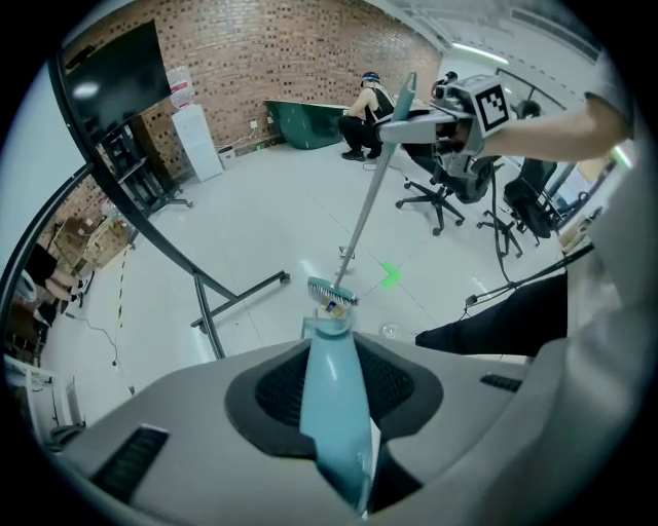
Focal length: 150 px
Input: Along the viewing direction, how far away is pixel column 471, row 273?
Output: around 888 millimeters
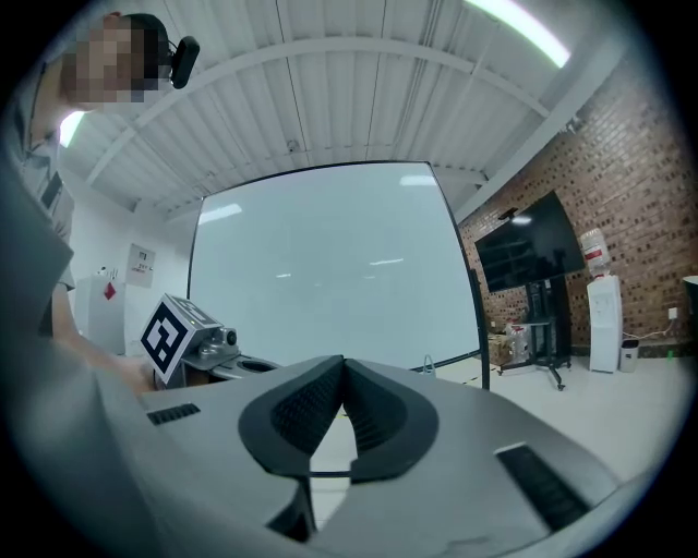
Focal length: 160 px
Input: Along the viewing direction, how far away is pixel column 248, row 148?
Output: around 1349 millimeters
